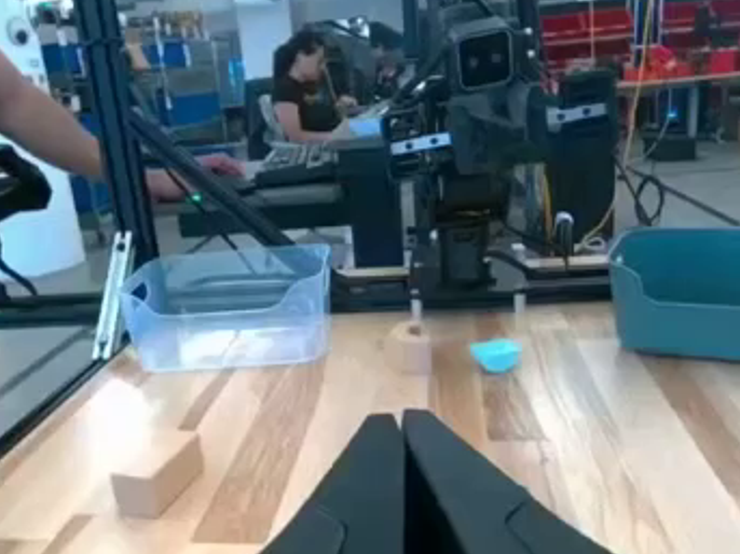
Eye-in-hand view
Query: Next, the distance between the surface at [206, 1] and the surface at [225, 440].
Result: 410.8 cm.
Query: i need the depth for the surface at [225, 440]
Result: 51.2 cm.
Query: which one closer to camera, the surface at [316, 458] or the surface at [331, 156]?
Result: The surface at [316, 458].
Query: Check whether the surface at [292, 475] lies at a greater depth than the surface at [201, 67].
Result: Nope.
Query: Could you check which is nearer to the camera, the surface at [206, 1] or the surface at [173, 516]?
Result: The surface at [173, 516].
